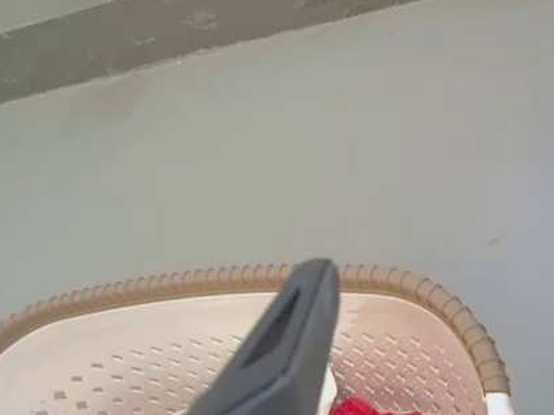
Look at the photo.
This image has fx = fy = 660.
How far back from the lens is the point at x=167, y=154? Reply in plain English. The depth is 61.9 cm.
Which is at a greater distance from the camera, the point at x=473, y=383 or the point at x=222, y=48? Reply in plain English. The point at x=222, y=48, I'd say.
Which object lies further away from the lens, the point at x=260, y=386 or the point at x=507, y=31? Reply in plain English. the point at x=507, y=31
